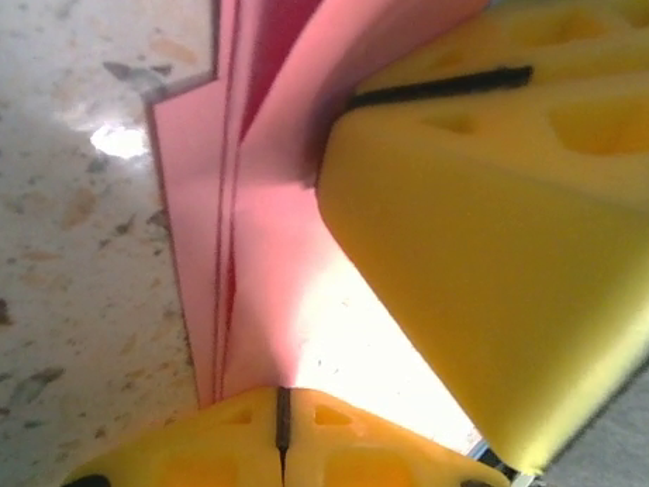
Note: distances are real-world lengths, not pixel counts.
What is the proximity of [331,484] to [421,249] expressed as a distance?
0.112ft

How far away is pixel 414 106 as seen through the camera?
0.200ft

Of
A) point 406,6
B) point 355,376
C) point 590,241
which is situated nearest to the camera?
point 590,241

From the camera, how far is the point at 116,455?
0.219ft

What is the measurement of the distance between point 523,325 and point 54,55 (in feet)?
0.152

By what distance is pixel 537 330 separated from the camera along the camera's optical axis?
5.1 centimetres

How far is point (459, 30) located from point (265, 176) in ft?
0.114

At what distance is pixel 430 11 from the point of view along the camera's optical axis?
71mm

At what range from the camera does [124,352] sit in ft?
0.215

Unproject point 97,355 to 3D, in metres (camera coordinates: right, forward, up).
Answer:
(-0.027, 0.063, -0.013)

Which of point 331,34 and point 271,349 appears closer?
point 331,34

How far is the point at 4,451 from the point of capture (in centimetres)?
6.0

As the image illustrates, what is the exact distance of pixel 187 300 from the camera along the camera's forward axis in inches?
2.71

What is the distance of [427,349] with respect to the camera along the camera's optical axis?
6.3 centimetres

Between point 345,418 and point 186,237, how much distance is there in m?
0.036

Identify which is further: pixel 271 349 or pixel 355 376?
pixel 355 376

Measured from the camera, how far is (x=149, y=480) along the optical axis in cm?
6.3

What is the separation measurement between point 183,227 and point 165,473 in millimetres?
31

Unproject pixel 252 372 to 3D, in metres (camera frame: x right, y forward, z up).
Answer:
(-0.012, 0.090, -0.021)

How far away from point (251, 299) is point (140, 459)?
2.5 cm

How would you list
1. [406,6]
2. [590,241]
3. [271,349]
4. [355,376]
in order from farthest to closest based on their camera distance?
[355,376], [271,349], [406,6], [590,241]

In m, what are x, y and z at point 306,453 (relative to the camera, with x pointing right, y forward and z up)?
(-0.002, 0.069, -0.026)
